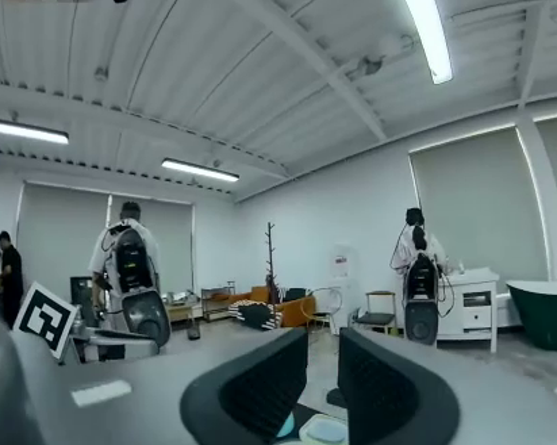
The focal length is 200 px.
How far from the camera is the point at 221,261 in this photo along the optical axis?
4.532m

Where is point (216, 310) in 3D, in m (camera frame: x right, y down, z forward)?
(-1.264, 1.721, 3.910)

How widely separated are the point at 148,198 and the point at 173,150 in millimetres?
1426

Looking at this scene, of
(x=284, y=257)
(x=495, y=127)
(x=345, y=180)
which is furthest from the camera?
(x=284, y=257)

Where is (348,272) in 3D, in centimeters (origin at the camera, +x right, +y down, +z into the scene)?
(96.4, 71.1, 270.5)

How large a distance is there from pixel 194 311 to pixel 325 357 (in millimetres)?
2847

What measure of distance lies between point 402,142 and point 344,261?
1.922m

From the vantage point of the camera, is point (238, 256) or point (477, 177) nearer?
point (477, 177)

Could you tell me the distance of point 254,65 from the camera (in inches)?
63.54

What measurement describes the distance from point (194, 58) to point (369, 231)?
2.840 meters

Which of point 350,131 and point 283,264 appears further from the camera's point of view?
point 283,264

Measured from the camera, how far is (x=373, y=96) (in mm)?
1909

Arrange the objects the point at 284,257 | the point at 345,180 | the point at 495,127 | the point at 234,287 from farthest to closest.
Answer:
the point at 234,287 → the point at 284,257 → the point at 345,180 → the point at 495,127

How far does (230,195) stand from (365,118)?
364.1cm

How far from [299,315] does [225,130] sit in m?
2.793

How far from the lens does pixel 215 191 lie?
15.533 feet

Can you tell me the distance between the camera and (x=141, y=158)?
303.1 cm

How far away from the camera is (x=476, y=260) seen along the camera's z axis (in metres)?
1.689

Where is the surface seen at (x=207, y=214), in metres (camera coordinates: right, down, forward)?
(-1.570, -0.180, 4.546)

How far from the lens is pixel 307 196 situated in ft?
11.681

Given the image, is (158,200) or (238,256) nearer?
(158,200)

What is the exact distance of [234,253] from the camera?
15.626 ft

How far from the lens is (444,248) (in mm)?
1993
